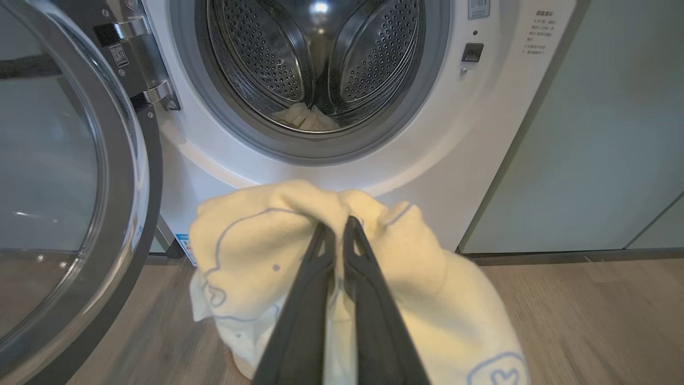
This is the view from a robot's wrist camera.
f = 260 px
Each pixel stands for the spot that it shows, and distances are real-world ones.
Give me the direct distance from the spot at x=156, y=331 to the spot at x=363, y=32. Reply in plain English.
The distance is about 68.7 centimeters.
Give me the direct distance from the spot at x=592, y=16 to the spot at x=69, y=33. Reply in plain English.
The distance is about 49.3 centimeters.
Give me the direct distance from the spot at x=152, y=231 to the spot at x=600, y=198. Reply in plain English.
The distance is about 76.7 centimeters.
